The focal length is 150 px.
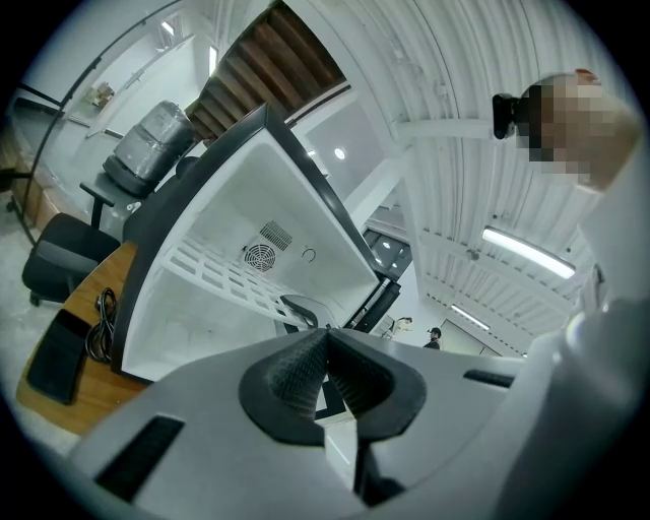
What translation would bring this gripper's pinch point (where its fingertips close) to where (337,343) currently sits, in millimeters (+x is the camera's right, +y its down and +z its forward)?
(0, 2, -20)

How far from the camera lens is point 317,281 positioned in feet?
1.529

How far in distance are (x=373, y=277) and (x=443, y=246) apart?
8.856 ft

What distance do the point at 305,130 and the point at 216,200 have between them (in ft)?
4.390

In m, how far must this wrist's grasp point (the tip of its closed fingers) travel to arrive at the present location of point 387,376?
0.057

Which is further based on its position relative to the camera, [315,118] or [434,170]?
[434,170]

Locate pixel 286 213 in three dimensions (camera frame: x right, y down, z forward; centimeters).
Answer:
(-9.8, -11.2, 37.4)

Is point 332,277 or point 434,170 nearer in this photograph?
point 332,277

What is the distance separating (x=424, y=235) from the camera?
2521 millimetres

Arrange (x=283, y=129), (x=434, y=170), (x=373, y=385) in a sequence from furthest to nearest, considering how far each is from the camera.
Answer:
(x=434, y=170)
(x=283, y=129)
(x=373, y=385)

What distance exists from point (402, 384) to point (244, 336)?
1.737 feet

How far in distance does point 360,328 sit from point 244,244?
1.144ft

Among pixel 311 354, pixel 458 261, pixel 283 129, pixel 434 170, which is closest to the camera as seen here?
pixel 311 354

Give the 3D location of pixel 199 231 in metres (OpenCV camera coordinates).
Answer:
(-0.276, -0.058, 0.277)

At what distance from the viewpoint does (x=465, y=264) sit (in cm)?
226.6

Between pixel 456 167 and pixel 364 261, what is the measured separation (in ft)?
6.411

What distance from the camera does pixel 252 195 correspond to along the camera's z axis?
0.313 m

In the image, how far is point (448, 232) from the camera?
2.102 meters

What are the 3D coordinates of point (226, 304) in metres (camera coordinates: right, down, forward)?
(-0.276, 0.130, 0.377)

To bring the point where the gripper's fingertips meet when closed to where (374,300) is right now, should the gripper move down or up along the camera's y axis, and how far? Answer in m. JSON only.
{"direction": "down", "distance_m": 0.051}

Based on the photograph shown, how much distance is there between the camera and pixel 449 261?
2616mm

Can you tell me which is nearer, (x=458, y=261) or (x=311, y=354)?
(x=311, y=354)

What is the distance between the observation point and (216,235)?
0.994 ft

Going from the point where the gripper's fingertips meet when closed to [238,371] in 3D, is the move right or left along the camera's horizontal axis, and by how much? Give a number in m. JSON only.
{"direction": "left", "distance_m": 0.047}

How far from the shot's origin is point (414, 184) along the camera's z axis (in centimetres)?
180.2

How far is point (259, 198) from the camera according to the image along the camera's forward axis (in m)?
0.324

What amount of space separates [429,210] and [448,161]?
0.926 m
